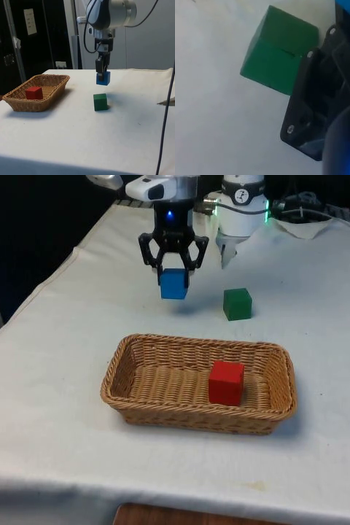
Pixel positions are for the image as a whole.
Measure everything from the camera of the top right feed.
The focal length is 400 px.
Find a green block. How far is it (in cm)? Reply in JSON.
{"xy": [278, 50], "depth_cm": 32.9}
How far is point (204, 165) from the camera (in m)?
0.520
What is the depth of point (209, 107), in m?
0.452
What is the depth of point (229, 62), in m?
0.410
